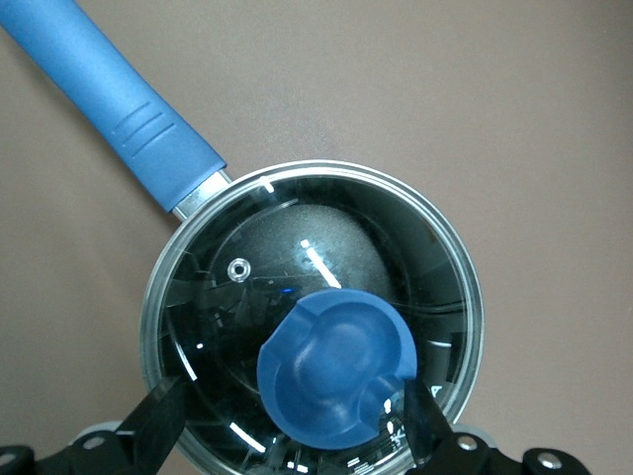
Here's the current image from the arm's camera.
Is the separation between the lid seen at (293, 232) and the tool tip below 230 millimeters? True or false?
true
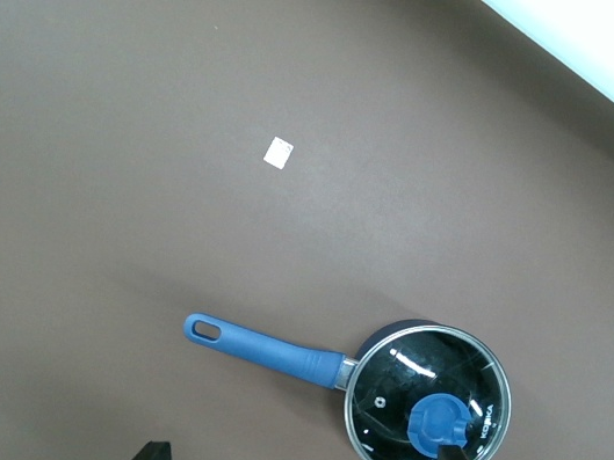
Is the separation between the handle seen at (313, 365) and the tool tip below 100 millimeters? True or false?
false
